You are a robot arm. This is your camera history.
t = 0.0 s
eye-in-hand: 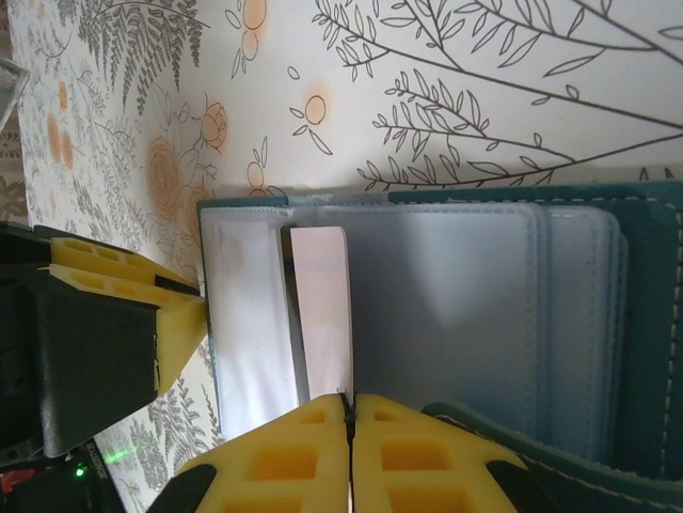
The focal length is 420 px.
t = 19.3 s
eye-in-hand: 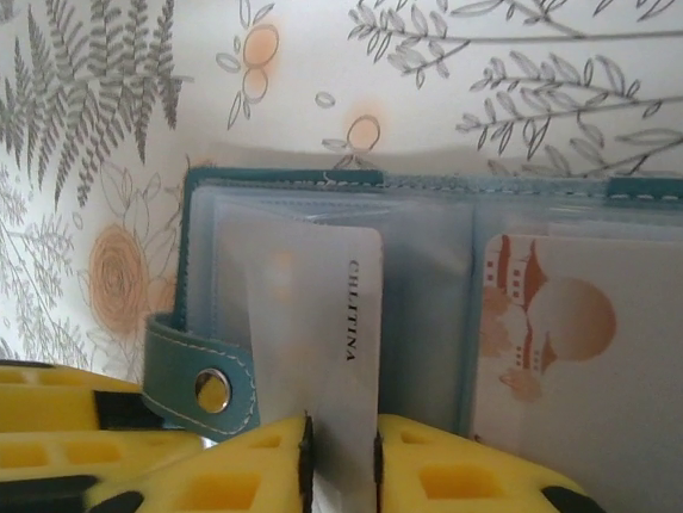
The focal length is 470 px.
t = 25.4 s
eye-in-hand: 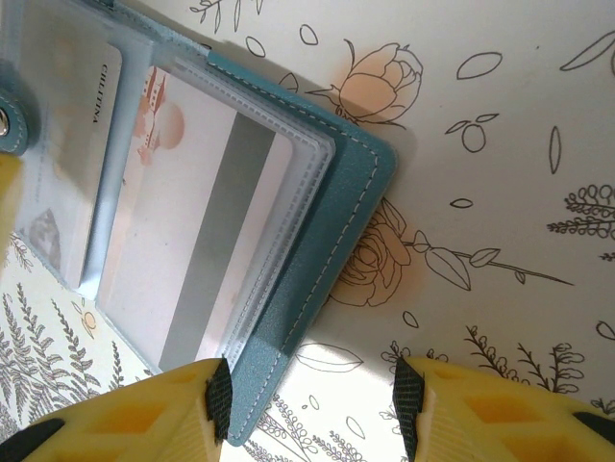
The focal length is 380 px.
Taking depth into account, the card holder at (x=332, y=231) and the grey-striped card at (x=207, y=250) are 3.6cm apart.
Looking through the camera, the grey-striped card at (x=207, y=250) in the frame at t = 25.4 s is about 10.3cm away.
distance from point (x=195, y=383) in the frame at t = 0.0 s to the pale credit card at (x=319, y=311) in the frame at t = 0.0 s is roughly 13.8cm
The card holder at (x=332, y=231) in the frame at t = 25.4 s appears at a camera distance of 9.0cm.
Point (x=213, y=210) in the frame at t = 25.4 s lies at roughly 9.9cm from the camera.
